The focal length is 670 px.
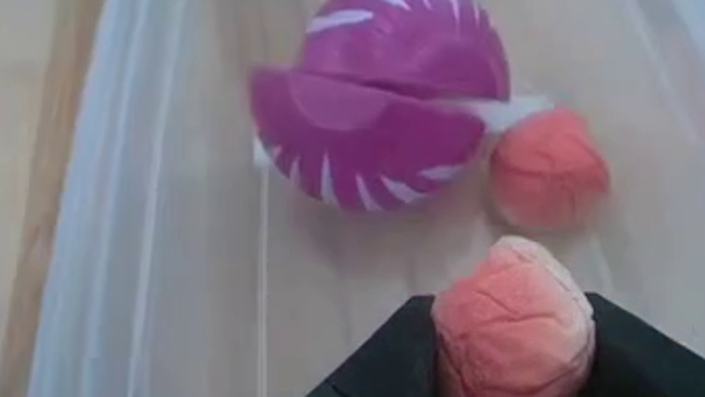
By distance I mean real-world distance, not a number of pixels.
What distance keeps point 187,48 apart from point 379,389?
0.164 meters

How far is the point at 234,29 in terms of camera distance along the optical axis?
0.216 metres

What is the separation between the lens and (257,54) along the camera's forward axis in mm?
210

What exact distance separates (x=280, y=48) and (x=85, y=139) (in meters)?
0.093

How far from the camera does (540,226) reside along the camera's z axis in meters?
0.159

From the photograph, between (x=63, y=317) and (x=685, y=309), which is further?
(x=685, y=309)

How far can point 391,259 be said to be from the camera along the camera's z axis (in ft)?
0.540

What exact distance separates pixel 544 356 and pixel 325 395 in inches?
1.21

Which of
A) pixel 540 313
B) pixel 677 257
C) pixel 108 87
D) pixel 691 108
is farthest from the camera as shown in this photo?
pixel 691 108

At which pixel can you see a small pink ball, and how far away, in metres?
(548,168), 0.149 metres

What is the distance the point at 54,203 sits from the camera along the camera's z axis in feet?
0.607

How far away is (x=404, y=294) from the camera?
15.9 centimetres

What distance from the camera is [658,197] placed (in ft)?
0.547

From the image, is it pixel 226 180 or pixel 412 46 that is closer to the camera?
pixel 412 46

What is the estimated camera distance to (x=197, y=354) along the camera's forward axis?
0.157m

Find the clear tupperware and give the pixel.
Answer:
[149, 182]

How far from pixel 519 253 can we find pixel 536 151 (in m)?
0.059

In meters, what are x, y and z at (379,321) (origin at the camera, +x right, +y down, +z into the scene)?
(0.007, 0.028, 0.156)

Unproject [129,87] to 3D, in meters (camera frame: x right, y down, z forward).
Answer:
(-0.042, -0.021, 0.136)
